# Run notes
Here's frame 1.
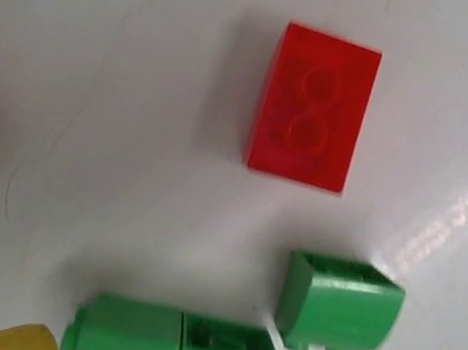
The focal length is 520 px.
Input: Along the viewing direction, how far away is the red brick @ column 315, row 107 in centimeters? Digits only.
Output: 16.1
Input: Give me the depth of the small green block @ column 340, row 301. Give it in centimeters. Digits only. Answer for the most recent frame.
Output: 15.9
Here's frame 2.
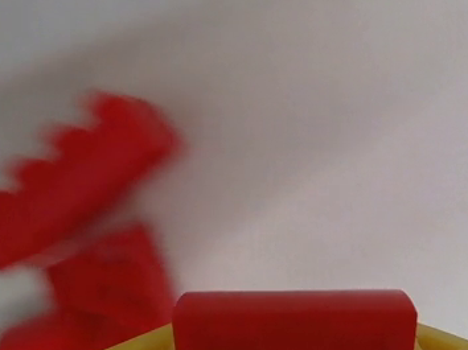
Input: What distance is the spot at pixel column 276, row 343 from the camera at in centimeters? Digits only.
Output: 6.4
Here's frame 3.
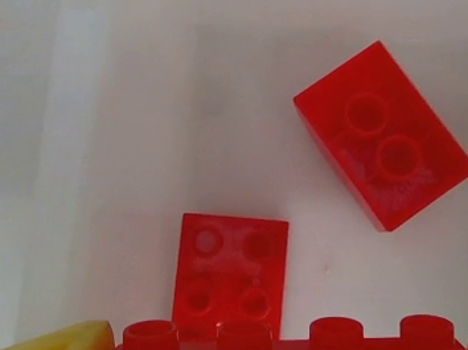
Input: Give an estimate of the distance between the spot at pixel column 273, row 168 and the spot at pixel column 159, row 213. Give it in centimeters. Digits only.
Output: 4.1
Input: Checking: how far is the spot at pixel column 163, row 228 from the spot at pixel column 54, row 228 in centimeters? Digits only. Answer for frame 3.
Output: 5.0
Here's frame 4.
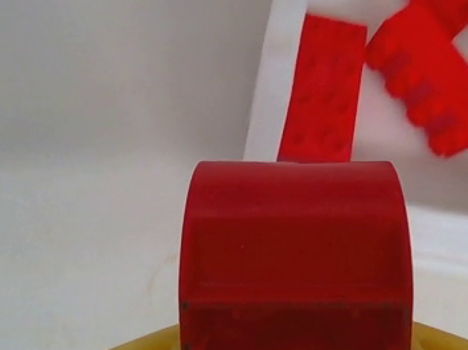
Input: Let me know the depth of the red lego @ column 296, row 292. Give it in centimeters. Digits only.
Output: 6.9
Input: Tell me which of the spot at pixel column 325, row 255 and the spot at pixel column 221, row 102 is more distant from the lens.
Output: spot at pixel column 221, row 102
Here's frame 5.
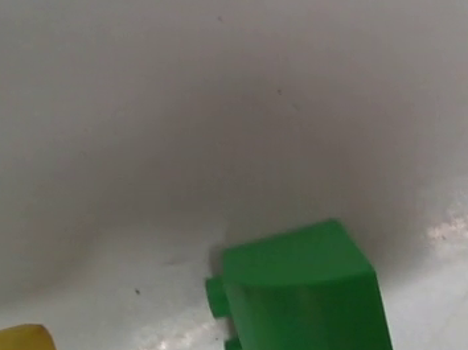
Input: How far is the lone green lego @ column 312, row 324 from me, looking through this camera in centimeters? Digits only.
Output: 9.8
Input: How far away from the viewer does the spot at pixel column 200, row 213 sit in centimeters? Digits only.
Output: 12.2
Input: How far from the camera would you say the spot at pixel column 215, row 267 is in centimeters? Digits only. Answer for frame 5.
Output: 12.5
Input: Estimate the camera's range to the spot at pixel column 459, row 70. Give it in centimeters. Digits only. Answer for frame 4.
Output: 20.6
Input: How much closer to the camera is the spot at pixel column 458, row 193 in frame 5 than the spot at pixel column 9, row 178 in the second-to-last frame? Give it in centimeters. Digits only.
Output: 9.9
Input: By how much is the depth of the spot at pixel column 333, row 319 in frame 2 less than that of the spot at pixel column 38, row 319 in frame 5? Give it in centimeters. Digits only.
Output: 6.4
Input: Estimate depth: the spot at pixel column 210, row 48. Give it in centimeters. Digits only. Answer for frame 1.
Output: 17.8
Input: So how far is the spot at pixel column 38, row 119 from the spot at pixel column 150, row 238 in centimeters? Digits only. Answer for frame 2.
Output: 5.8
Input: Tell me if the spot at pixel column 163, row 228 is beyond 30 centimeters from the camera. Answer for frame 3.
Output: no
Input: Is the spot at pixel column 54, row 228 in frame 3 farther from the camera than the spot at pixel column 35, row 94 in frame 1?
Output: no
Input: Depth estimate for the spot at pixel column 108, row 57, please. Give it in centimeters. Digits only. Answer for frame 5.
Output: 11.4
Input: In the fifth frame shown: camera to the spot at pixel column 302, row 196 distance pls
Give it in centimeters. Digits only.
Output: 12.2
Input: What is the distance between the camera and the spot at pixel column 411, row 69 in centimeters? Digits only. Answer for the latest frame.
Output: 11.7
